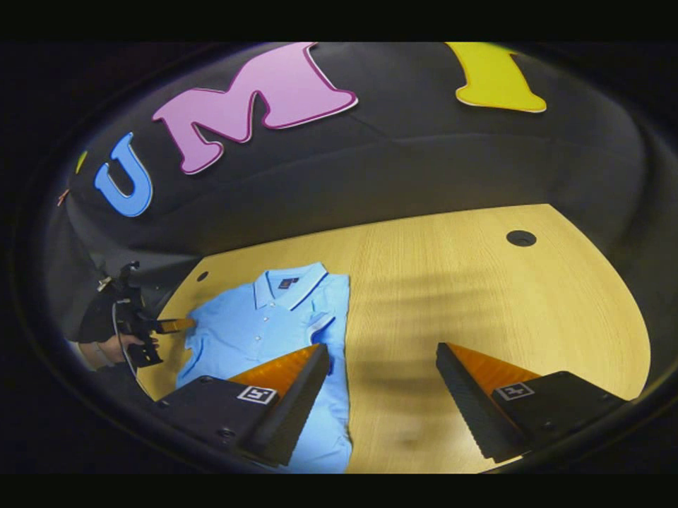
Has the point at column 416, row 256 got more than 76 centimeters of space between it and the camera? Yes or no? no
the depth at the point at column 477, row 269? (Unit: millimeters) 279 millimeters
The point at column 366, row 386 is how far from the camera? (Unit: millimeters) 205 millimeters
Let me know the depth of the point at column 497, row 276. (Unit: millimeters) 252 millimeters
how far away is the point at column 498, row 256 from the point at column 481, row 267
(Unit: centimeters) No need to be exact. 5 centimeters
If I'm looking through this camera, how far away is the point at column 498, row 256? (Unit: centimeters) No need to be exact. 28 centimeters
